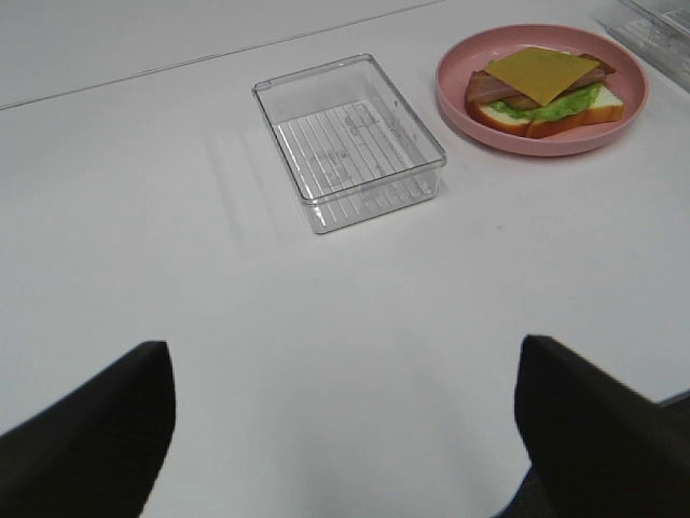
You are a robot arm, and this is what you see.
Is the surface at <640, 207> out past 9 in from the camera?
yes
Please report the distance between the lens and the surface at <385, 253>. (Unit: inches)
approx. 18.0 in
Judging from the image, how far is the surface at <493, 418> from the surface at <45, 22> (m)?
approx. 0.806 m
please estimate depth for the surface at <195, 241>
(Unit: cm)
approx. 48.2 cm
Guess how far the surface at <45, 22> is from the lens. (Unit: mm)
approx. 781 mm
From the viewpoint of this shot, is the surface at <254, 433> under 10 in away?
no
